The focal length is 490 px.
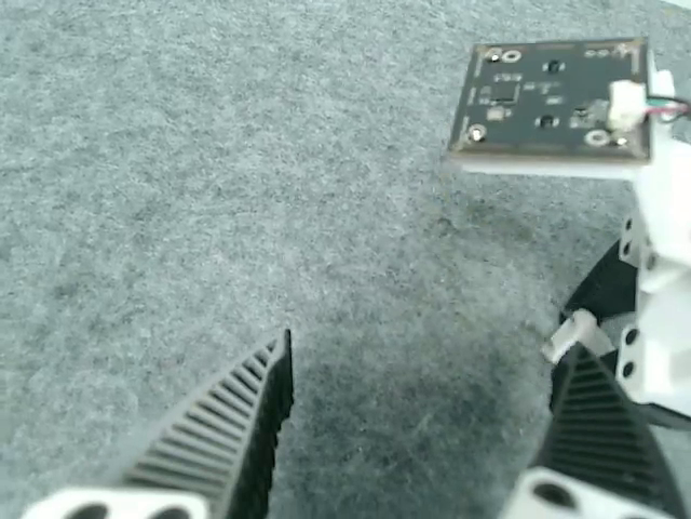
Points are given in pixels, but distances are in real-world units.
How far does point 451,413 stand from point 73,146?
15.6 cm

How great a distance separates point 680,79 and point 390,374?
193 mm

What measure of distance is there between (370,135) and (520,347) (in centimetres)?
9.5

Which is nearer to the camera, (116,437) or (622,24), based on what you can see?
(116,437)

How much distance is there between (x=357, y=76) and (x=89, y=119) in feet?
0.34

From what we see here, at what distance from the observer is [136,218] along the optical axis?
165mm

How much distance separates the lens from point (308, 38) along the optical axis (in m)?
0.21

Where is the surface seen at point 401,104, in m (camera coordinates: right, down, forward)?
(0.027, -0.061, 0.196)

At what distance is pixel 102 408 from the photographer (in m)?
0.14

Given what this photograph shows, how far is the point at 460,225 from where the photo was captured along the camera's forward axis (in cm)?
18.2

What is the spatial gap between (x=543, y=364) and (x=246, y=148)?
13.0cm

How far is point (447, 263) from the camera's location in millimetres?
176

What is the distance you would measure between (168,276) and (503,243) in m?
0.12

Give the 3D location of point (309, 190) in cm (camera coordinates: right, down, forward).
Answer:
(-0.9, -2.4, 17.7)

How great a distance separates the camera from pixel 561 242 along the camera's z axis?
0.612 feet

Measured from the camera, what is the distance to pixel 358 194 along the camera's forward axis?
0.18 metres

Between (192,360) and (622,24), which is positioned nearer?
(192,360)

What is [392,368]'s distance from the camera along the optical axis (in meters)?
0.16

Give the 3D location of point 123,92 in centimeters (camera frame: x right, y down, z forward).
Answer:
(-7.8, -6.1, 18.1)

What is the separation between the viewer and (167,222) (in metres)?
0.17

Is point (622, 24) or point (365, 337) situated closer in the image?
point (365, 337)
